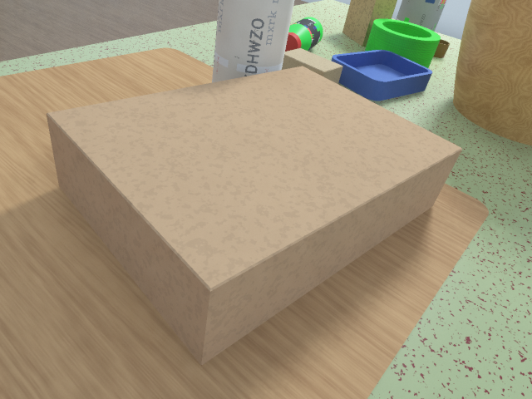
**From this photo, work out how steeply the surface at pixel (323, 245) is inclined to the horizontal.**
90 degrees

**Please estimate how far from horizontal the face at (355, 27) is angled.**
90 degrees

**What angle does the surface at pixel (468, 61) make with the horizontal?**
76 degrees

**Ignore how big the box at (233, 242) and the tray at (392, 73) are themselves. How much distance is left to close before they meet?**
5 inches

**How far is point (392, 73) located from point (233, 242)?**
19 inches

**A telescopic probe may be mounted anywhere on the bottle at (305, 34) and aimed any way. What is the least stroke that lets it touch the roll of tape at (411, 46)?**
3 inches

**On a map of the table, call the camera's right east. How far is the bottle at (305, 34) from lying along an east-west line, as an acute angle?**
67 degrees

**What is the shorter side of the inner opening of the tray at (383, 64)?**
3 inches

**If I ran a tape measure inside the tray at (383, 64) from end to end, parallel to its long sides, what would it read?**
4 inches

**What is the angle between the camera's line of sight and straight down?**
53 degrees

